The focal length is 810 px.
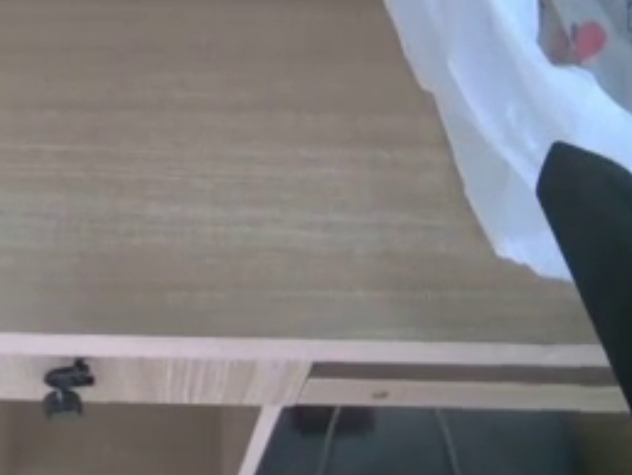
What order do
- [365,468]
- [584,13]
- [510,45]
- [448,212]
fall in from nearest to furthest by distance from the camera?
[510,45] < [448,212] < [584,13] < [365,468]

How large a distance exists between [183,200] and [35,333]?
0.393 ft

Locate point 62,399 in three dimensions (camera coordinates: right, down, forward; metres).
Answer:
(-0.153, 0.099, 0.478)

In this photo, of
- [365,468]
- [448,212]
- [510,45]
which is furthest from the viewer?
[365,468]

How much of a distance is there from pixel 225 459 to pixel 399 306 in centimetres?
54.8

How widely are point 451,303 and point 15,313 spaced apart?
240 mm

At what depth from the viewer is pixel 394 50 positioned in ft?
1.913

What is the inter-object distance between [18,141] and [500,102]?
27.7cm

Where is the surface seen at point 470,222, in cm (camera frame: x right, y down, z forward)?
(8.8, -0.9, 51.6)

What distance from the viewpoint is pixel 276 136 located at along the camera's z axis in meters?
0.523

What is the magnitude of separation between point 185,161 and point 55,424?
1.929 ft

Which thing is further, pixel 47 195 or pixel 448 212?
pixel 448 212

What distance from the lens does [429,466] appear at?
116.4cm

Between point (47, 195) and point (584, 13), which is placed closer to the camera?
point (47, 195)

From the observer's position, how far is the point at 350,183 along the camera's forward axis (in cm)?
51.5

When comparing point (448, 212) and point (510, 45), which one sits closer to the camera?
point (510, 45)

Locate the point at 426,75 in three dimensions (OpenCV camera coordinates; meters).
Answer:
(0.066, -0.102, 0.538)

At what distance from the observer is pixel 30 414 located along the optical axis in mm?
964

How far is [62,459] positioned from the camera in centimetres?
94.7

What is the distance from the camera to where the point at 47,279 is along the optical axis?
438 mm

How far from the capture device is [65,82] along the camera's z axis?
514 mm

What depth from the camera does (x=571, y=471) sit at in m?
1.204

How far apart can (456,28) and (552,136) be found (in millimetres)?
87
